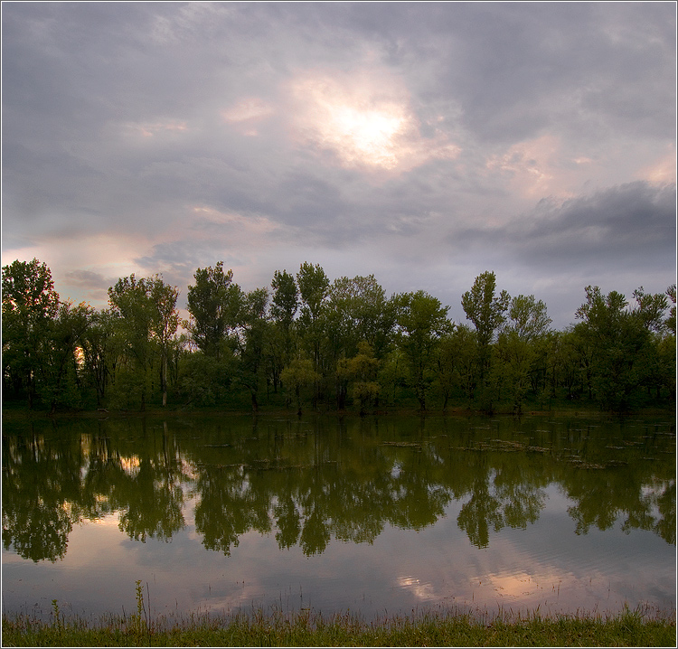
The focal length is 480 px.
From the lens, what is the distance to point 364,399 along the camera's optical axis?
51.2 meters

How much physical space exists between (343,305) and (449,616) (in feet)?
157

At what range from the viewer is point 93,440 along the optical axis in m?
31.4

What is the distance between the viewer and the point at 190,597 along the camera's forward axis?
28.0ft

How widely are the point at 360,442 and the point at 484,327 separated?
28964 mm

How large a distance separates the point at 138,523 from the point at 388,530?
688 centimetres

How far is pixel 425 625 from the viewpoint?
684 cm

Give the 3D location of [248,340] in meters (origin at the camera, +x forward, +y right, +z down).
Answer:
(54.28, -10.17, 1.77)

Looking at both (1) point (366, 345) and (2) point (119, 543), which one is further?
(1) point (366, 345)

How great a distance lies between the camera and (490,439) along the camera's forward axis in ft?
98.0

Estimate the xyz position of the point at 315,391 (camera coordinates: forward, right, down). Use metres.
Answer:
(53.72, -2.65, 7.46)

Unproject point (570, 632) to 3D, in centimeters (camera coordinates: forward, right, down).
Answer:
(656, 314, 417)

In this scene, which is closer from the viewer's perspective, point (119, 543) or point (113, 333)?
point (119, 543)

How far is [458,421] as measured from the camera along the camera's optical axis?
1724 inches

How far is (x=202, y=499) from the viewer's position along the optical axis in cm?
1588

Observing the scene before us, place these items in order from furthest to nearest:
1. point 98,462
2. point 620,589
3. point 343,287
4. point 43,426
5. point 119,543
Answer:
point 343,287 → point 43,426 → point 98,462 → point 119,543 → point 620,589

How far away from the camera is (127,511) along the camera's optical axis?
14812 mm

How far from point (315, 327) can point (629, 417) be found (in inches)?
1288

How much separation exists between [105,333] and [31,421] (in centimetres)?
1188

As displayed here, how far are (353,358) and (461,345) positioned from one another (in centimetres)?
1185

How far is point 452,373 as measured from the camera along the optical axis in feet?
174

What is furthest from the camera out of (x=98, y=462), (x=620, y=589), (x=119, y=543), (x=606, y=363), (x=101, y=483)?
(x=606, y=363)

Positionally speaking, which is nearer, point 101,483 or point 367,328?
point 101,483
